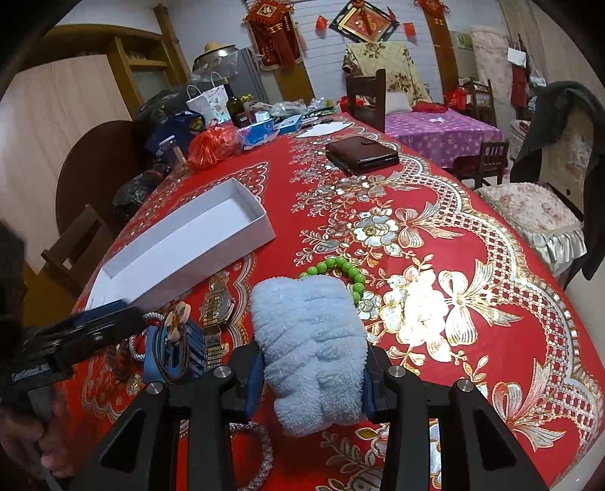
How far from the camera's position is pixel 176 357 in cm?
15.7

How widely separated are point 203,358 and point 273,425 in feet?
0.263

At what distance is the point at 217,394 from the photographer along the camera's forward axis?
6.5 centimetres

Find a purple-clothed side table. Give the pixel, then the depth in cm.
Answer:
[442,136], 136.0 cm

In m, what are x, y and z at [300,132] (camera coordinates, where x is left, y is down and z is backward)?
(0.013, -0.457, -0.688)

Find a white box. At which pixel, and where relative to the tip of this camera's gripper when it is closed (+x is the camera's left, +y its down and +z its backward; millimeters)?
(181, 241), offset (204, -80, -218)

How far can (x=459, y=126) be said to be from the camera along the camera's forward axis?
1.372m

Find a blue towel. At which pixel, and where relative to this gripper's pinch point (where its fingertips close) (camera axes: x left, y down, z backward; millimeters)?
[313, 347], offset (-3, -6, 42)

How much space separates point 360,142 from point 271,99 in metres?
2.545

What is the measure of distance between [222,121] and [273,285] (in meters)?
1.121

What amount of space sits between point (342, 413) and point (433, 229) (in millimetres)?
202

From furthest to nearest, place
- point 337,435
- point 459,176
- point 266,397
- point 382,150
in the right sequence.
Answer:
point 459,176
point 382,150
point 266,397
point 337,435

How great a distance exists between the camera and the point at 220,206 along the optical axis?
1.313 feet

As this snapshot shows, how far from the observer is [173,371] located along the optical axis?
14.6 centimetres

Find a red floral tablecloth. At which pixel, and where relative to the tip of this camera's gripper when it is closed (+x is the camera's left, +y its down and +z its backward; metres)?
(434, 234), offset (-0.128, -0.070, -0.075)

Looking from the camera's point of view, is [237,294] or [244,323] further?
[237,294]

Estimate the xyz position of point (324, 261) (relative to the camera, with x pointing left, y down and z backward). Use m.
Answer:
(-0.019, -0.006, -0.212)

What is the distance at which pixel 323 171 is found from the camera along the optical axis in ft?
1.244

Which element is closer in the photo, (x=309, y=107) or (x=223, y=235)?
(x=223, y=235)

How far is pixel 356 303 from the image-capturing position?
0.175 meters

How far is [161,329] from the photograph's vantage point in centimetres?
18.0
